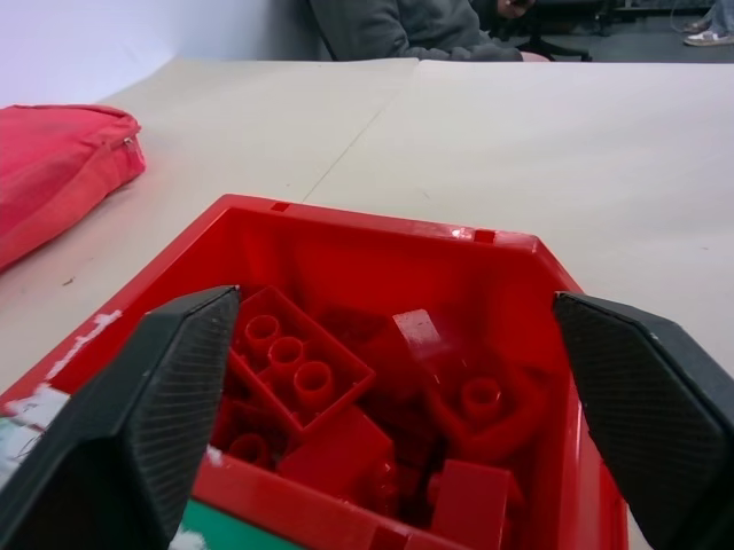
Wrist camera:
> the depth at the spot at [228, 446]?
Depth: 6.5 inches.
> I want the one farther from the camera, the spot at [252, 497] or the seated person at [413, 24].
The seated person at [413, 24] is farther.
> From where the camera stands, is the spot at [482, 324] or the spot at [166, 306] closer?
I'd say the spot at [166, 306].
